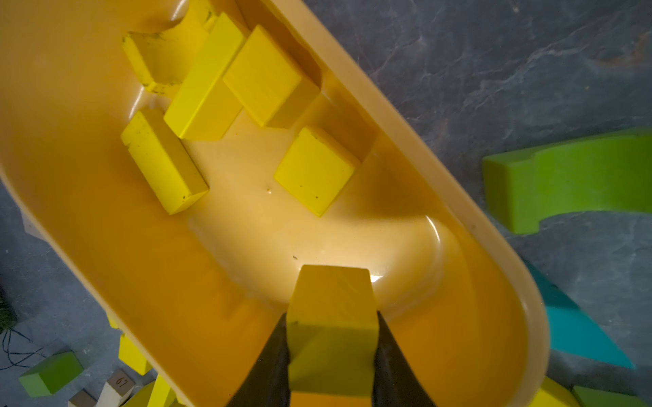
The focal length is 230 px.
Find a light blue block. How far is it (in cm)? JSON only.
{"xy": [578, 336], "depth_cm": 9.1}
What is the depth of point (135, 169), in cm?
16.0
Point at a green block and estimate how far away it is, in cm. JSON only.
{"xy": [55, 372], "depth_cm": 26.8}
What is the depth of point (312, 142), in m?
0.10
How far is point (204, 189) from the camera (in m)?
0.15
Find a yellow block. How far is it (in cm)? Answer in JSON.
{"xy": [157, 150], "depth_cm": 14.7}
